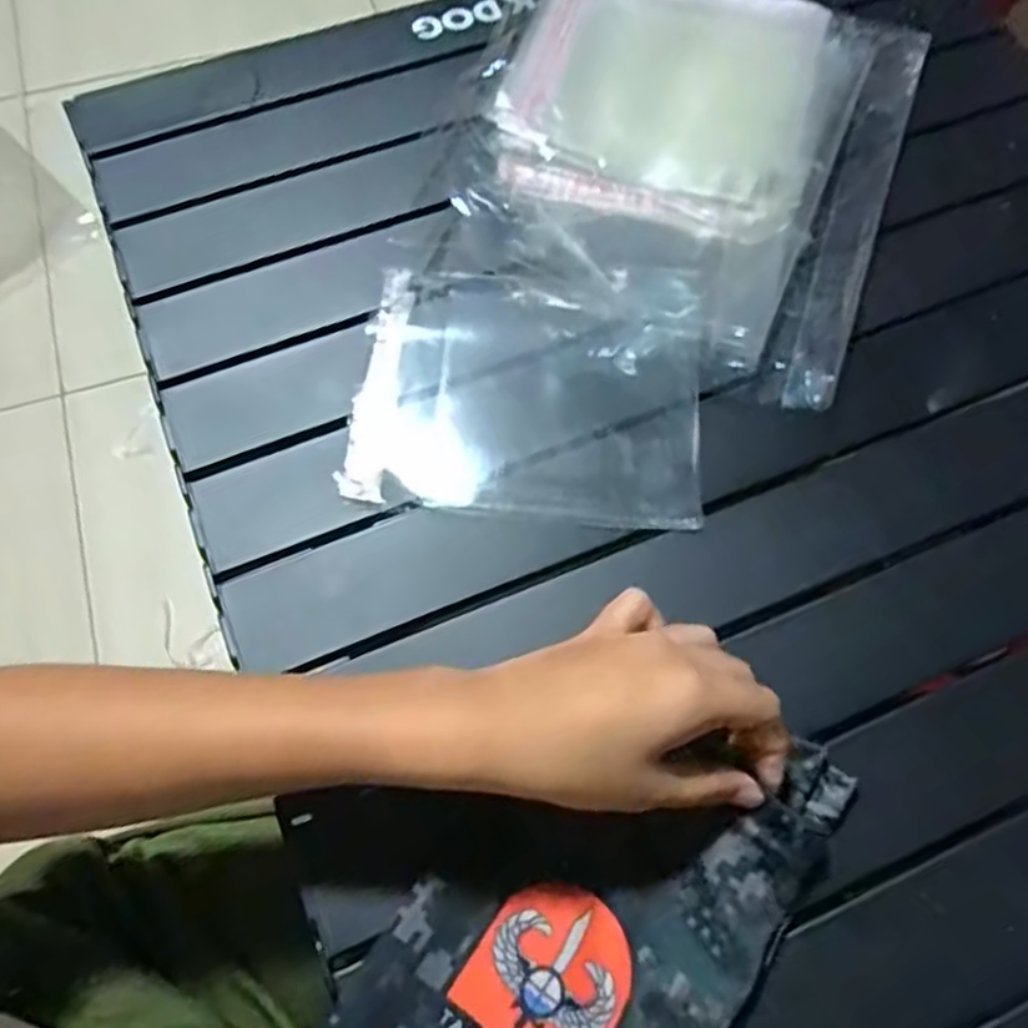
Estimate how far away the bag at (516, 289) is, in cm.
44.7
